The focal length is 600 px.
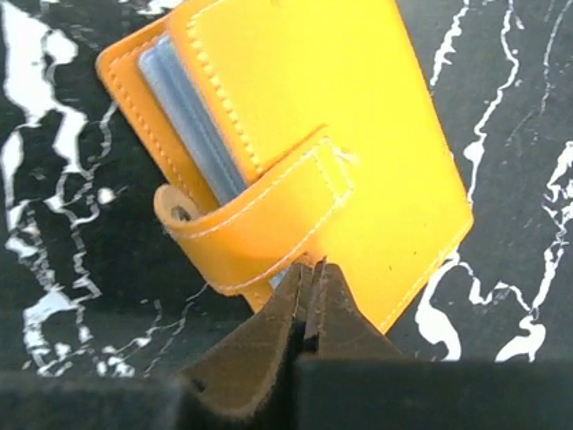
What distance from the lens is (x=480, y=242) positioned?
0.220 m

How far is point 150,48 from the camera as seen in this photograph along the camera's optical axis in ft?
0.505

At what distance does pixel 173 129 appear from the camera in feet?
0.546

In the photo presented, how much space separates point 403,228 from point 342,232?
0.98 inches

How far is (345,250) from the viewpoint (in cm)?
16.7

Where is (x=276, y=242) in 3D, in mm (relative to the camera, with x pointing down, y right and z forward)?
(7, -2, 150)

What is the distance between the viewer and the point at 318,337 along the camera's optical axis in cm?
9.5

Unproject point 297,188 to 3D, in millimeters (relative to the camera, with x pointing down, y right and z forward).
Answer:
(-7, 3, 152)

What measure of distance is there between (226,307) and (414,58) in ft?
0.335

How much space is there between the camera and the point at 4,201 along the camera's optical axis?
17.7cm

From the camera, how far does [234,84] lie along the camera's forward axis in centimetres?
14.2

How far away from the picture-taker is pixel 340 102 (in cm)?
16.1

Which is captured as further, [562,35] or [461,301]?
[461,301]

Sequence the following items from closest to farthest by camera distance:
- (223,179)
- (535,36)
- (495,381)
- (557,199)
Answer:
(495,381)
(223,179)
(535,36)
(557,199)

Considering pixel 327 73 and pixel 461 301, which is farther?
pixel 461 301

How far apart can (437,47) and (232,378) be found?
0.477 ft

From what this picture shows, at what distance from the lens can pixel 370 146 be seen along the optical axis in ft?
0.555

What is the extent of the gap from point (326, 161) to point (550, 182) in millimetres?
109

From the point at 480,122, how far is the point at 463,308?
7.4 centimetres

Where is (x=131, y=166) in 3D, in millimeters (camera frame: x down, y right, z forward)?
(-14, -45, 181)

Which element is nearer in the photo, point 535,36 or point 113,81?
point 113,81

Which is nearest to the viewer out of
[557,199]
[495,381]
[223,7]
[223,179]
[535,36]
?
[495,381]
